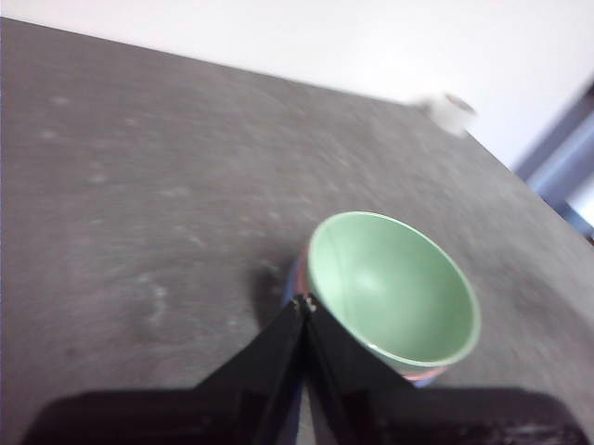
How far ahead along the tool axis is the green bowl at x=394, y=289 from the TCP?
Approx. 9.9 inches

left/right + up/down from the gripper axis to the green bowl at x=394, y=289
Right by 3.5 inches / down by 5.3 inches

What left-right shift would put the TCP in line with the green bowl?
Right by 3.5 inches

